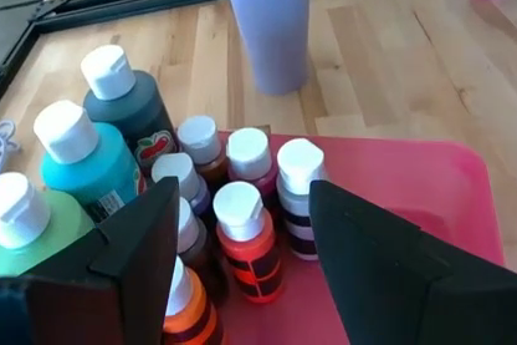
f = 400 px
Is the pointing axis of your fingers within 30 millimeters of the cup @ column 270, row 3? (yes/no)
No
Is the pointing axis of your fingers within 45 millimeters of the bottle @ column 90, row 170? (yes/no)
No
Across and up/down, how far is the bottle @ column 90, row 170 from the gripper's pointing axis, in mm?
73 millimeters left; 40 millimeters down
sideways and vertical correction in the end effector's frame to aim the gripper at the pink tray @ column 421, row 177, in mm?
139 millimeters right; 75 millimeters down
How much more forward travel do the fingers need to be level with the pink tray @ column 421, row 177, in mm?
155 millimeters
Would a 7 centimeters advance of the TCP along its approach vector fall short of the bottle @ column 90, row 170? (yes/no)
Yes
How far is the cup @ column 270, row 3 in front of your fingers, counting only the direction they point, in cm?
27.0 centimeters
